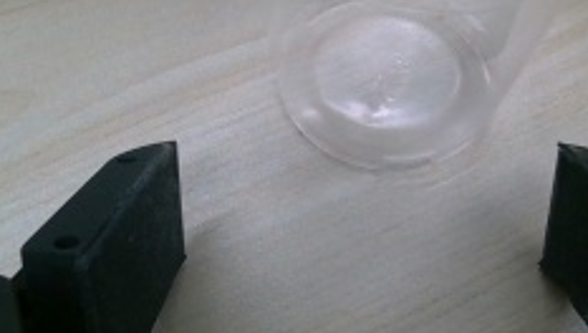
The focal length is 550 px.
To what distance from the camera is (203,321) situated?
0.101 metres

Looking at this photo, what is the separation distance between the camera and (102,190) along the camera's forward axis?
75 millimetres

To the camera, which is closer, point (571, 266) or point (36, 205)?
point (571, 266)

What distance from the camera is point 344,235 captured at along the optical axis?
10.7cm

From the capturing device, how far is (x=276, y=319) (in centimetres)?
10.0

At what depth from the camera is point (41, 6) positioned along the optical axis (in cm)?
14.0

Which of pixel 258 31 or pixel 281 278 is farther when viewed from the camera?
pixel 258 31

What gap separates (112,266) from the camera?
6.8 cm

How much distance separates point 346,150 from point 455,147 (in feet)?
0.075

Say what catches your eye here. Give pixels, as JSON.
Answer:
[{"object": "cup", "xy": [405, 41]}]

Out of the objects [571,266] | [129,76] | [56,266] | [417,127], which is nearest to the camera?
[56,266]

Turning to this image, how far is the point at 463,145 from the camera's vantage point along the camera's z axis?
0.114 meters

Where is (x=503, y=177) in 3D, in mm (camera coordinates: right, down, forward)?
(43, 2, 111)

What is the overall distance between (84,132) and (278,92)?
4.3 centimetres

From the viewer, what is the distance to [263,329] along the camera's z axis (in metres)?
0.099

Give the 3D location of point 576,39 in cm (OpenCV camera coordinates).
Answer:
(6.8, -3.1, 12.7)
